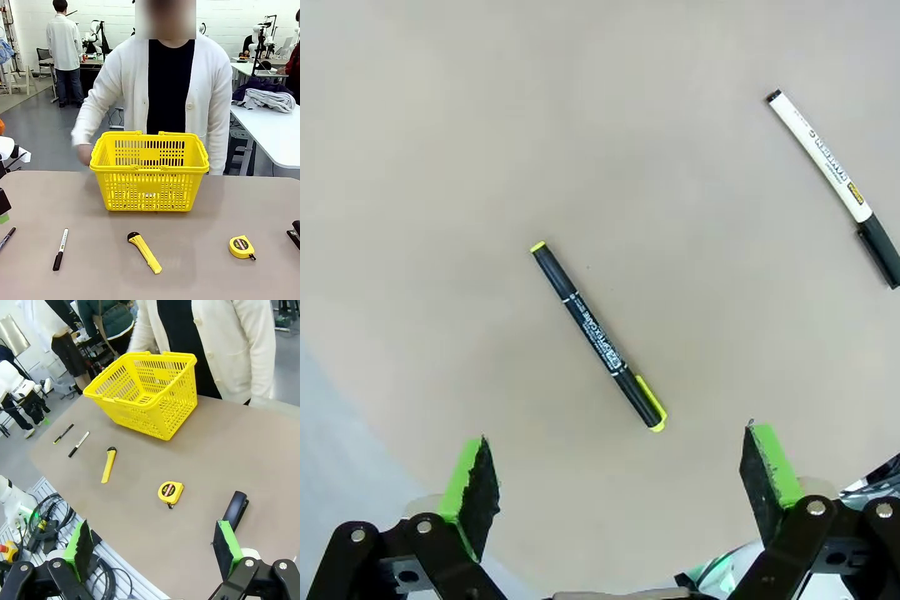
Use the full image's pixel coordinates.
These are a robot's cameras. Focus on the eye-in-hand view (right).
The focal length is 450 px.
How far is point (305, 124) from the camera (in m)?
0.226
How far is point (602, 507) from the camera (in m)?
0.307
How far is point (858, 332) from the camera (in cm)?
25.8
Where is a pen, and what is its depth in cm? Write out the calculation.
Position in the image: (597, 335)
Edge pixels: (534, 246), (663, 428)
Apparent size = sqrt((663 - 534)^2 + (428 - 246)^2) = 223 px
Real size: about 13.4 cm
Distance = focal length * real size / apparent size = 450 * 13.4 / 223 = 27.0 cm
